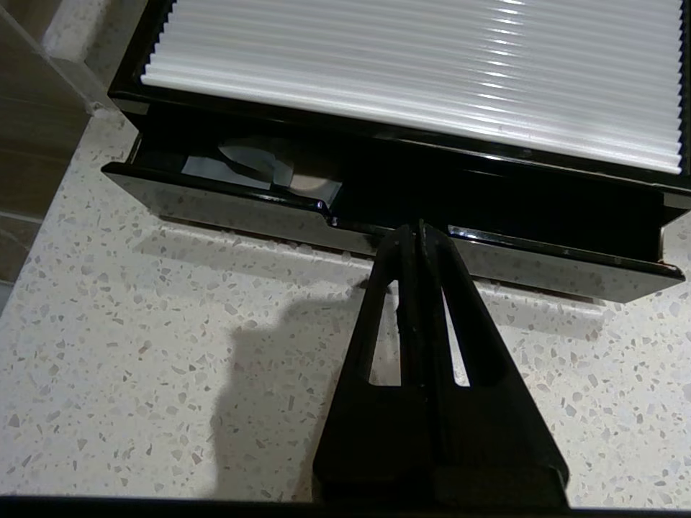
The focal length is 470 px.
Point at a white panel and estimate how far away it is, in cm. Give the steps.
Pixel: (419, 72)
Endpoints: (142, 82), (679, 86)
Apparent span = √((679 − 142)² + (86 − 82)²) = 537 px
Physical span ≈ 19.6 cm
Distance = focal length × physical span / apparent span = 470 × 19.6 / 537 = 17.2 cm
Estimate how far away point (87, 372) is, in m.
0.204
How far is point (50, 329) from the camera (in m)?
0.209
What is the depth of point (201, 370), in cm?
20.4
